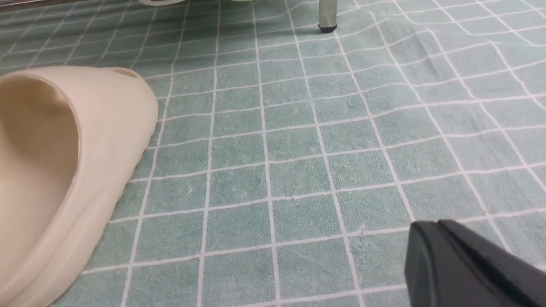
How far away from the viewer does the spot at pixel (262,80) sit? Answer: 0.404 meters, roughly.
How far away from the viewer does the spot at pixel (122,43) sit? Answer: 0.499 meters, roughly.
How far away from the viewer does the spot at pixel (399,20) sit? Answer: 0.461 meters, roughly.
